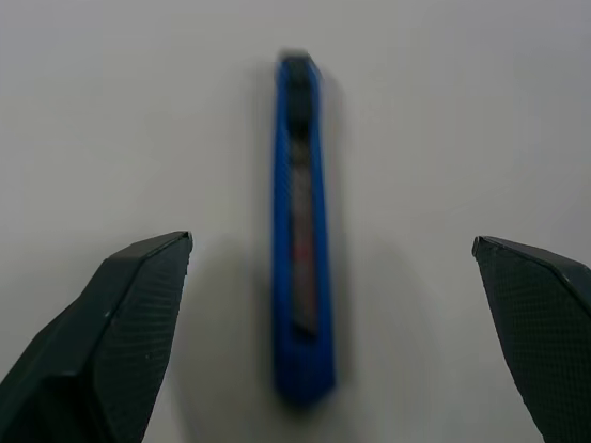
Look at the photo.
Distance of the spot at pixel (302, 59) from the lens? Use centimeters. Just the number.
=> 15.4
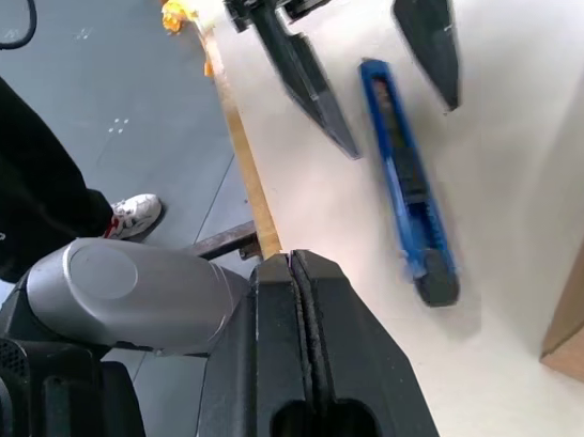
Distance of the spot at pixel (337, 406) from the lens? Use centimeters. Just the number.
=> 5.6
